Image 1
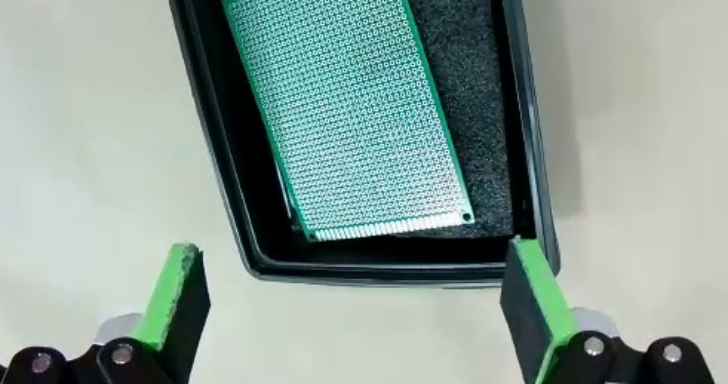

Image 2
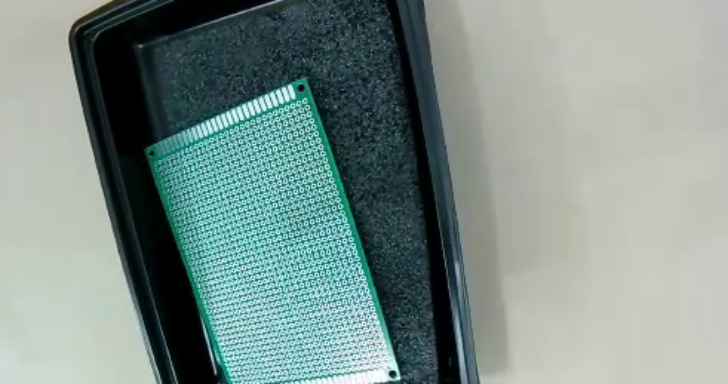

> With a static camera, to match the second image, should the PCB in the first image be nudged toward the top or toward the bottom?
toward the bottom
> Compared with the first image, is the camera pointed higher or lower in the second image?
higher
